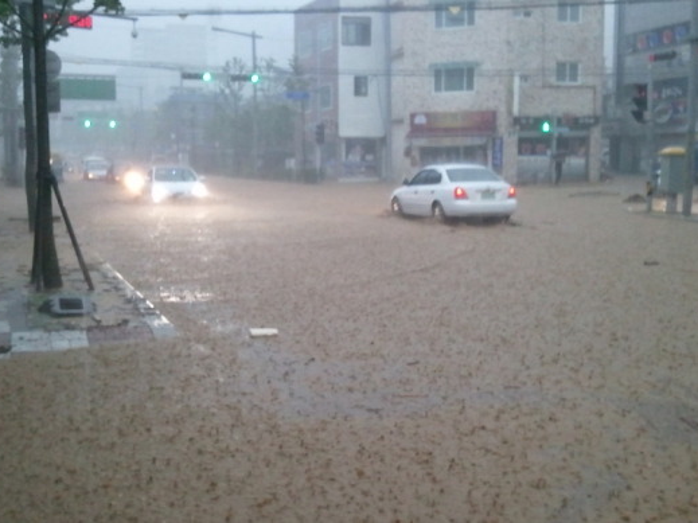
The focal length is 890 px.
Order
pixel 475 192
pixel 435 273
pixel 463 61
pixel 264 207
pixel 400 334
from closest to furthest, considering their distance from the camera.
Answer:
pixel 400 334
pixel 435 273
pixel 475 192
pixel 264 207
pixel 463 61

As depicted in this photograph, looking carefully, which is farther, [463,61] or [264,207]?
[463,61]

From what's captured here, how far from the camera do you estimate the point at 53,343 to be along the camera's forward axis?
8.32 meters

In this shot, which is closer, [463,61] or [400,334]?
[400,334]

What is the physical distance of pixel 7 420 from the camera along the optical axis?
603cm

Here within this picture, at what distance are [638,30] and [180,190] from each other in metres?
38.0

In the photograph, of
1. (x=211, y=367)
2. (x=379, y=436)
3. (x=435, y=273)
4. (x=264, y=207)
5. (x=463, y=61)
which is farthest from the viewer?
(x=463, y=61)

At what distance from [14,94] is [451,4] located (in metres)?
27.7

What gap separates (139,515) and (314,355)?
3.63 m

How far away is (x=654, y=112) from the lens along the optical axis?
5198 cm

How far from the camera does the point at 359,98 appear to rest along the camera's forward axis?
5355cm

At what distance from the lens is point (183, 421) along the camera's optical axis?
607cm

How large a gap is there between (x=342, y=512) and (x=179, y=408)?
2.14 m

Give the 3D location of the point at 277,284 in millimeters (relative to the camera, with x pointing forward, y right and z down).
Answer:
(12227, -985, 316)

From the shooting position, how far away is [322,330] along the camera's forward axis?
361 inches

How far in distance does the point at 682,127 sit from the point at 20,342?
50.1 meters

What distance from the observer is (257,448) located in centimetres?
556

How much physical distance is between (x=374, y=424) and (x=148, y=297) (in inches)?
228

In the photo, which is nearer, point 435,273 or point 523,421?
point 523,421

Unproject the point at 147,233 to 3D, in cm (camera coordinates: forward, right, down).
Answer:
(2014, -460, -64)

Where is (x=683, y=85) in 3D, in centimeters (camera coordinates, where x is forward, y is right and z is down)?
(5282, 1982, -1043)

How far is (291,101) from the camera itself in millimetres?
66871

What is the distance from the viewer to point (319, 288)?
1187 cm
